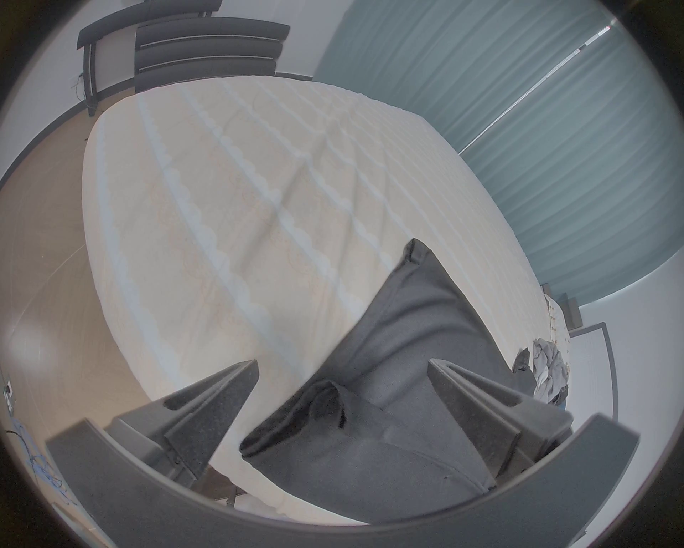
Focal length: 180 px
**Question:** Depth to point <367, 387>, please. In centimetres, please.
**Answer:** 14.6 cm from the camera.

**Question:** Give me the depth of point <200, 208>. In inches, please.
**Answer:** Roughly 5.5 in.

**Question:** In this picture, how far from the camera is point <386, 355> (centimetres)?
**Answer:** I'd estimate 16.6 cm.

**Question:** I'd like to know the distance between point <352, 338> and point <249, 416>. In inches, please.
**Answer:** My estimate is 4.1 in.

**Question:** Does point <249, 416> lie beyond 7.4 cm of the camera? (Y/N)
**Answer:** Y

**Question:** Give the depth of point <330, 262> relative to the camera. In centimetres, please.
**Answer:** Roughly 18.4 cm.

